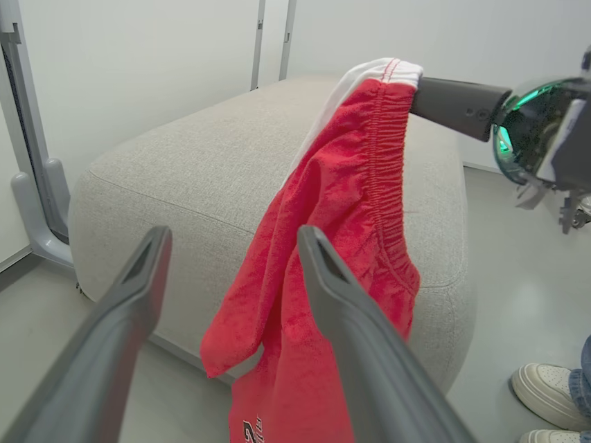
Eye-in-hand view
Q: how far the sofa located at (x=190, y=160) from the hanging shorts located at (x=355, y=219)
[mm]
A: about 340 mm
Q: how far the spot at (x=132, y=159) from the spot at (x=258, y=12)
[mm]
A: about 1210 mm
Q: how far the spot at (x=407, y=93) from the spot at (x=431, y=48)
[mm]
A: about 1276 mm
Q: how far the spot at (x=181, y=187) from the spot at (x=496, y=277)
[mm]
A: about 863 mm
